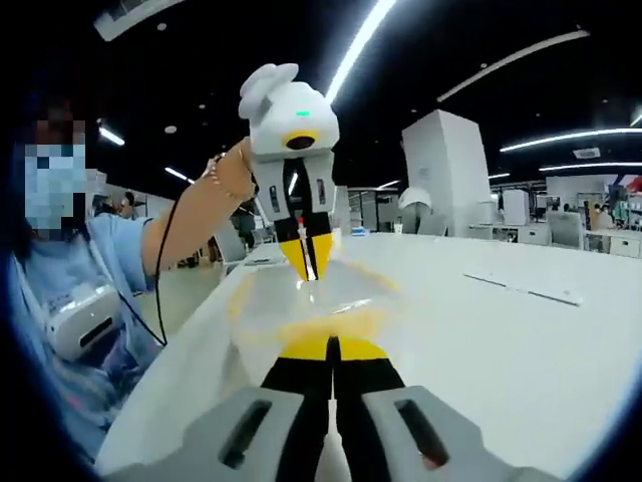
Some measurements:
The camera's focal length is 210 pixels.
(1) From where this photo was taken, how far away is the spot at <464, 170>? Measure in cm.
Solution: roughly 268 centimetres
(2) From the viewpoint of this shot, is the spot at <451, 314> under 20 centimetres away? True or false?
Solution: false
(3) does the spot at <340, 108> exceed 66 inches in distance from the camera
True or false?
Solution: true
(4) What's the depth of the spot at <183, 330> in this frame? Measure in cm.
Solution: roughly 25 centimetres
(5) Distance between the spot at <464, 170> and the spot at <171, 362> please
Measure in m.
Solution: roughly 3.62 metres
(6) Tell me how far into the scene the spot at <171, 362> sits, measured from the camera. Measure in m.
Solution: roughly 0.17 metres
